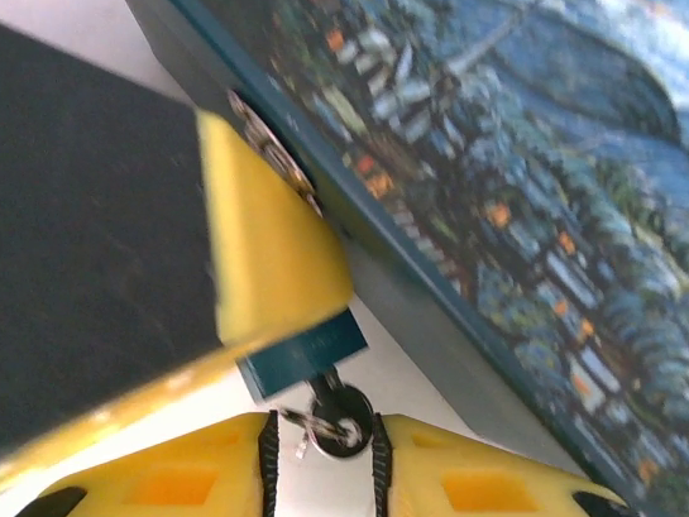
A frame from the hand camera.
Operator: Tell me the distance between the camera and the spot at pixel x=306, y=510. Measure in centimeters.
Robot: 13.2 cm
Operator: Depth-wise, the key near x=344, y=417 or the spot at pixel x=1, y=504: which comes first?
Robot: the key near x=344, y=417
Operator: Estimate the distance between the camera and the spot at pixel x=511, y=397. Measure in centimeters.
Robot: 7.7 cm
